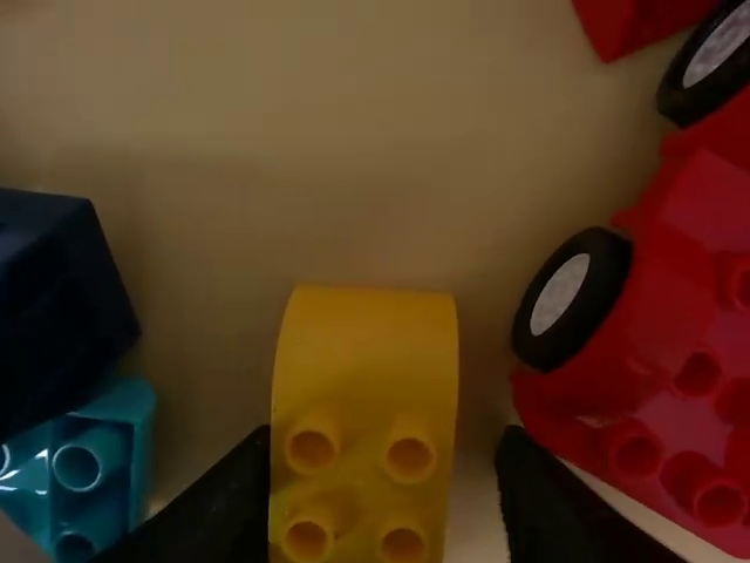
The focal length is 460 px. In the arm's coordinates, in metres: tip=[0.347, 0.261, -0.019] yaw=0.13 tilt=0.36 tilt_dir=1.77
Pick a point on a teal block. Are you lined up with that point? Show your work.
Teal block: pixel (100, 459)
Spot straight below the gripper: (387, 452)
Gap right in the image ≈ -0.051 m
Gap up in the image ≈ 0.006 m
Image right, in the arm's axes = (cos(yaw), sin(yaw)) = (cos(0.13), sin(0.13)) = (0.992, 0.130)
Image up, in the arm's axes = (-sin(yaw), cos(yaw)) = (-0.130, 0.992)
Move = gap right × image right + gap up × image up = -0.051 × (0.992, 0.130) + 0.006 × (-0.130, 0.992) = (-0.051, -0.001) m
New position = tip + move = (0.347, 0.261) + (-0.051, -0.001) = (0.296, 0.260) m
Distance to move = √((-0.051)² + (-0.001)²) = 0.051 m
Lined up (within 0.02 m)? 0.051 ≥ 0.02, so no
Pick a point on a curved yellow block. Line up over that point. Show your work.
Curved yellow block: pixel (366, 365)
Spot straight below the gripper: (387, 452)
Gap right in the image ≈ -0.003 m
Gap up in the image ≈ 0.023 m
Image right, in the arm's axes = (cos(yaw), sin(yaw)) = (cos(0.13), sin(0.13)) = (0.992, 0.130)
Image up, in the arm's axes = (-sin(yaw), cos(yaw)) = (-0.130, 0.992)
Move = gap right × image right + gap up × image up = -0.003 × (0.992, 0.130) + 0.023 × (-0.130, 0.992) = (-0.006, 0.022) m
New position = tip + move = (0.347, 0.261) + (-0.006, 0.022) = (0.341, 0.283) m
Distance to move = √((-0.006)² + 0.022²) = 0.023 m
Lined up before the move (within 0.02 m)? 0.023 ≥ 0.02, so no
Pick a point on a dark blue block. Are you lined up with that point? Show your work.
Dark blue block: pixel (53, 305)
Spot straight below the gripper: (387, 452)
Gap right in the image ≈ -0.054 m
Gap up in the image ≈ 0.033 m
Image right, in the arm's axes = (cos(yaw), sin(yaw)) = (cos(0.13), sin(0.13)) = (0.992, 0.130)
Image up, in the arm's axes = (-sin(yaw), cos(yaw)) = (-0.130, 0.992)
Move = gap right × image right + gap up × image up = -0.054 × (0.992, 0.130) + 0.033 × (-0.130, 0.992) = (-0.058, 0.026) m
New position = tip + move = (0.347, 0.261) + (-0.058, 0.026) = (0.289, 0.287) m
Distance to move = √((-0.058)² + 0.026²) = 0.064 m
Lined up (within 0.02 m)? 0.064 ≥ 0.02, so no
